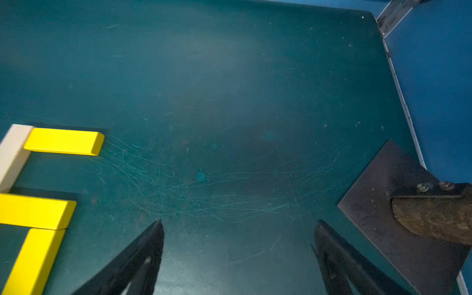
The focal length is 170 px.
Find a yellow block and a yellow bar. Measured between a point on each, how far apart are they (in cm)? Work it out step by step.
Yellow block: pixel (46, 140), depth ≈ 23.4 cm
Yellow bar: pixel (38, 239), depth ≈ 19.3 cm
Offset in the image plane ≈ 11.4 cm
Depth offset = 23.4 − 19.3 = 4.1 cm
Total distance = √(offset in the image plane² + depth offset²) = √(11.4² + 4.1²) = 12.1 cm
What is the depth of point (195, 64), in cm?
30.7
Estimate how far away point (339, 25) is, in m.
0.365
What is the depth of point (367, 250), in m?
0.215
